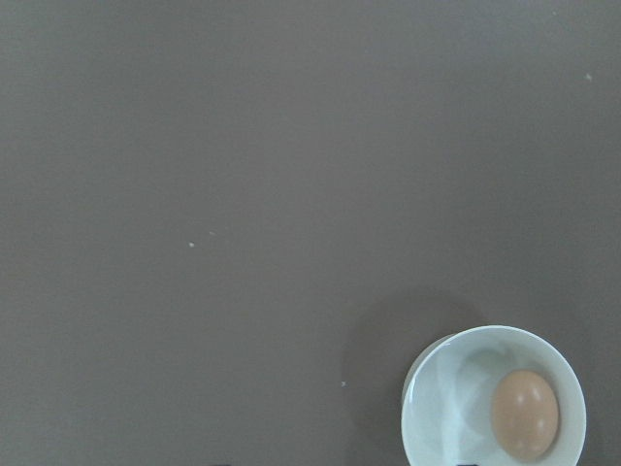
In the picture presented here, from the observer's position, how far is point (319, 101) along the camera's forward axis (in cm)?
33.2

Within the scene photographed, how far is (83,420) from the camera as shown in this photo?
0.307 metres

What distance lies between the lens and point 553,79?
0.344 m

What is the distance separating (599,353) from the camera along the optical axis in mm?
331

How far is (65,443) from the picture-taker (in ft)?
1.003

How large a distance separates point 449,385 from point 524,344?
5.8 centimetres

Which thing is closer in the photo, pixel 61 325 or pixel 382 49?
pixel 61 325

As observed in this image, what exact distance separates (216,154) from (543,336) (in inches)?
10.71

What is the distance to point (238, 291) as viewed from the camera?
1.048 feet

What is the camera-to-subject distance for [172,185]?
0.322 meters

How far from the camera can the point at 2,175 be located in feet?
1.036

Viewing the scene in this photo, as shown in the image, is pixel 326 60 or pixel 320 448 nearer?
pixel 320 448

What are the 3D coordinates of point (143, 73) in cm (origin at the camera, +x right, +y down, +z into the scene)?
(-12.1, -11.7, 32.6)

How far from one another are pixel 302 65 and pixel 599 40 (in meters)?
0.232

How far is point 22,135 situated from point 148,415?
0.215m

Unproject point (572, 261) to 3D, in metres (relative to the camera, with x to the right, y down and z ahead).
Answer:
(0.194, 0.019, 0.334)

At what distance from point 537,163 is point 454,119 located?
0.230 ft

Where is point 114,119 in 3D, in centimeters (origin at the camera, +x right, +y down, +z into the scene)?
(-14.0, -8.3, 32.3)

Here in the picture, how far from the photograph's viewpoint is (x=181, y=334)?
31.5cm

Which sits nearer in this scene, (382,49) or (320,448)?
(320,448)

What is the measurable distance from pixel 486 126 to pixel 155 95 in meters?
0.244
